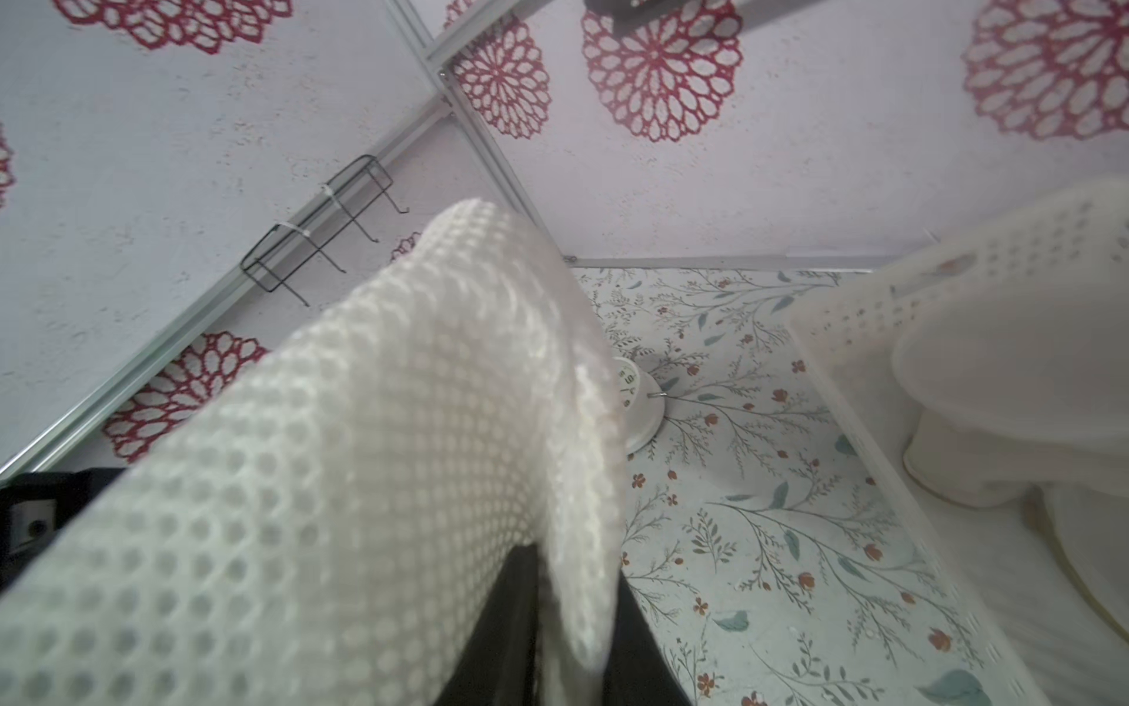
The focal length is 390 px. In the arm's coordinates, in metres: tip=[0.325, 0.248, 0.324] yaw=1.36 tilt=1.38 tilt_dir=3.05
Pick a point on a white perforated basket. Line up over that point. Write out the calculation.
White perforated basket: pixel (1013, 562)
Going straight down, the gripper lands at: (562, 570)
Offset right in the image ≈ 0.174 m
Offset up in the image ≈ 0.079 m
Image right, in the arm's axes = (cos(yaw), sin(yaw)) = (cos(1.36), sin(1.36)) = (0.209, 0.978)
Image up, in the arm's axes = (-sin(yaw), cos(yaw)) = (-0.978, 0.209)
Move = offset right · image right + offset up · image up = 0.174 · (0.209, 0.978) + 0.079 · (-0.978, 0.209) = (-0.041, 0.187) m
New position = tip + move = (0.325, 0.248) + (-0.041, 0.187) = (0.284, 0.435) m
Distance to move = √((-0.041)² + 0.187²) = 0.191 m
Lined up to begin with (within 0.02 m)? 0.191 ≥ 0.02, so no
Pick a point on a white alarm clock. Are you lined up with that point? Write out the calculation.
White alarm clock: pixel (644, 405)
Going straight down, the gripper lands at: (562, 570)
Offset right in the image ≈ -0.042 m, after correcting for the viewing angle (in raw pixels, the point is right of the landing spot)
Offset up in the image ≈ 0.281 m
Image right, in the arm's axes = (cos(yaw), sin(yaw)) = (cos(1.36), sin(1.36)) = (0.209, 0.978)
Image up, in the arm's axes = (-sin(yaw), cos(yaw)) = (-0.978, 0.209)
Move = offset right · image right + offset up · image up = -0.042 · (0.209, 0.978) + 0.281 · (-0.978, 0.209) = (-0.284, 0.018) m
New position = tip + move = (0.325, 0.248) + (-0.284, 0.018) = (0.041, 0.266) m
Distance to move = √((-0.284)² + 0.018²) = 0.285 m
Lined up (within 0.02 m)? 0.285 ≥ 0.02, so no
